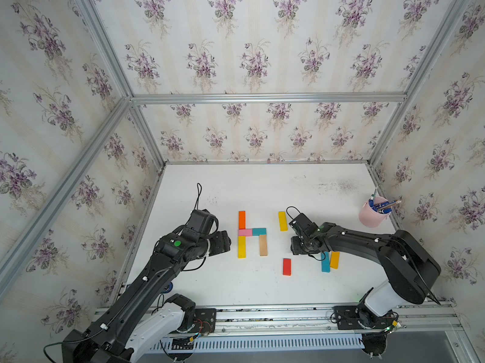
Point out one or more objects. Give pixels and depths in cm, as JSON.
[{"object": "pink block", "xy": [241, 231], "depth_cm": 96.8}, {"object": "yellow block left group", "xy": [242, 240], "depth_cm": 93.3}, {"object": "natural wood block", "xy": [263, 241], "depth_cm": 92.5}, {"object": "red block", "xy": [286, 262], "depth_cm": 86.9}, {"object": "white vent grille", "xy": [159, 344], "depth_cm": 70.2}, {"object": "aluminium front rail", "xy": [416, 317], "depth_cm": 77.2}]
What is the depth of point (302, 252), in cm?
81.0
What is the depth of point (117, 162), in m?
0.905
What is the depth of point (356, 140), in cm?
118.3
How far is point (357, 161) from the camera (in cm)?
128.0
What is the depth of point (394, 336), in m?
0.722
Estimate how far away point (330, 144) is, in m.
1.198
